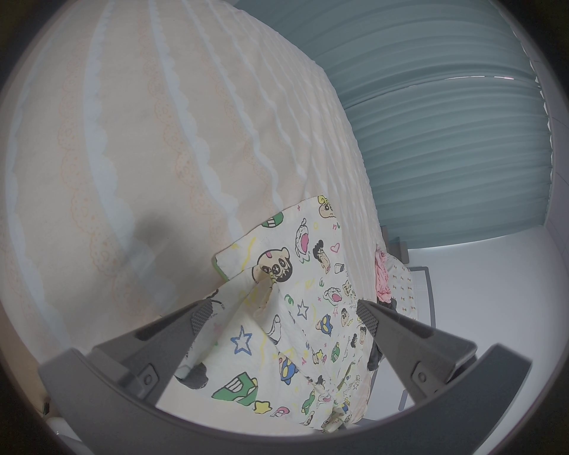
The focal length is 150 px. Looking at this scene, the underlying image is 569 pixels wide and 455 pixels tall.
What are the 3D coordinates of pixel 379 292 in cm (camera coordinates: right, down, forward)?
(52.9, 35.9, 72.8)

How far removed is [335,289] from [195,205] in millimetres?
287

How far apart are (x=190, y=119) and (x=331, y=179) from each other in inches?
12.63

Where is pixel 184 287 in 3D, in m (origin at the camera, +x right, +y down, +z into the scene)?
(-0.070, 0.042, 0.093)

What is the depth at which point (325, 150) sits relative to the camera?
0.346m

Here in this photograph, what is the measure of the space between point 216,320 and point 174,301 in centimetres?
3.3

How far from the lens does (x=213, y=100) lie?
4.98 inches

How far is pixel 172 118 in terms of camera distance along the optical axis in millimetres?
94

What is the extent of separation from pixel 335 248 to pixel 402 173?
1.388 meters

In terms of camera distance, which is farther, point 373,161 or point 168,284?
point 373,161

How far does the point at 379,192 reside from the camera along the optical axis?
134.7 cm

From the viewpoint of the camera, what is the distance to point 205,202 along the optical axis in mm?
116

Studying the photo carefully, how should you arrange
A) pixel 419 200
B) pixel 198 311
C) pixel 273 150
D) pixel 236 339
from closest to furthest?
1. pixel 198 311
2. pixel 236 339
3. pixel 273 150
4. pixel 419 200

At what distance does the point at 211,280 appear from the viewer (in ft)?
0.356

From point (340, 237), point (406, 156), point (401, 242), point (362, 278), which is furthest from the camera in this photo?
point (401, 242)

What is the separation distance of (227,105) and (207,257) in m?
0.165

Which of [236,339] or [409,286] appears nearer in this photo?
[236,339]

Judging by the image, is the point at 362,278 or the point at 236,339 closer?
the point at 236,339

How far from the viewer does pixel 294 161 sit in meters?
0.231

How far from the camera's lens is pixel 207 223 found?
0.115 metres

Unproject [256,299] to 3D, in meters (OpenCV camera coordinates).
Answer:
(-0.023, 0.060, 0.121)

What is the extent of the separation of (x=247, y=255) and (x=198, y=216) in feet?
0.178

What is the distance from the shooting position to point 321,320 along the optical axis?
0.223m
